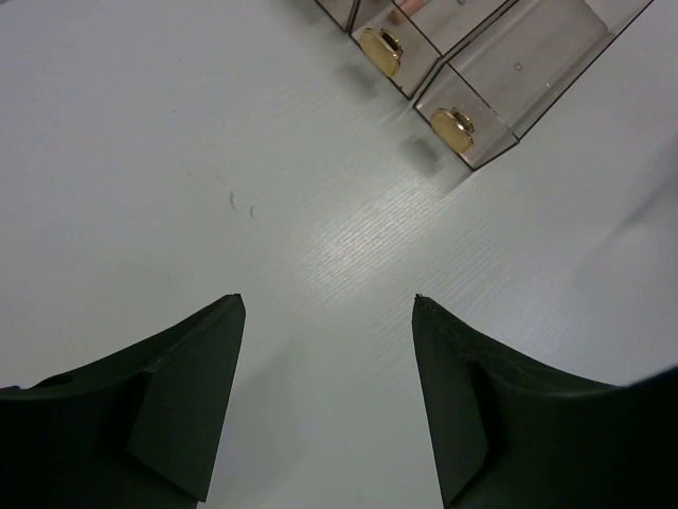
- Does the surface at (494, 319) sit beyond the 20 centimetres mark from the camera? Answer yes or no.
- Yes
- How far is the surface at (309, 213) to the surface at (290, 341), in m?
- 0.099 metres
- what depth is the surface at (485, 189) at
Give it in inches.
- 14.0 inches
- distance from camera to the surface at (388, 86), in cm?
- 35.4 centimetres
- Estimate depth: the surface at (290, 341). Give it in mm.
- 307 millimetres
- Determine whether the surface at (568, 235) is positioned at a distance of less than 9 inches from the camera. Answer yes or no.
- No
